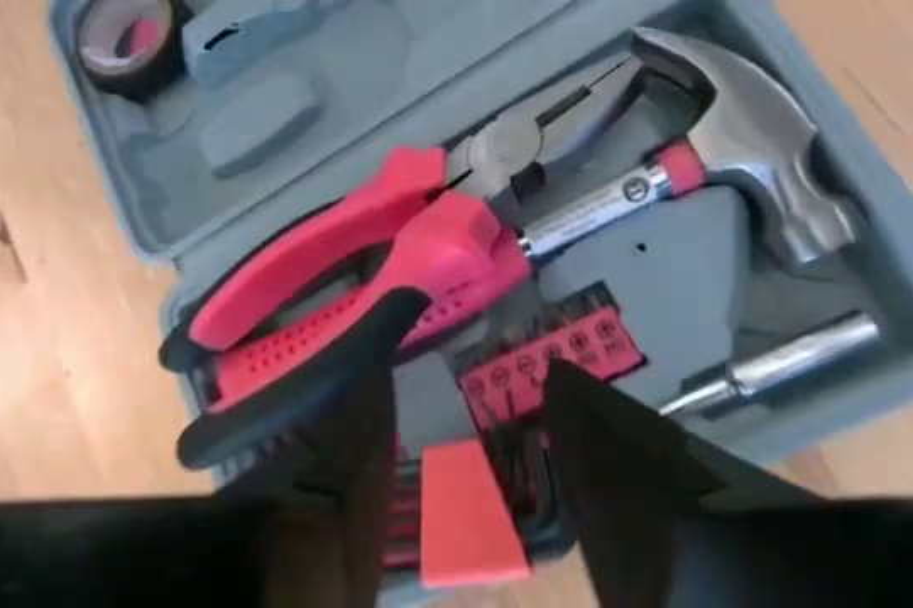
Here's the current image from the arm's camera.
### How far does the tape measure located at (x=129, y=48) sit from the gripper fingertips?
About 21.7 centimetres

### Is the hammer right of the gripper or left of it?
Right

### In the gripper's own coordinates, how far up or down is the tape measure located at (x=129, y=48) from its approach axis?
7.6 centimetres up

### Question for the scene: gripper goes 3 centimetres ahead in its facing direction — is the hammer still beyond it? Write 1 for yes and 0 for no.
1

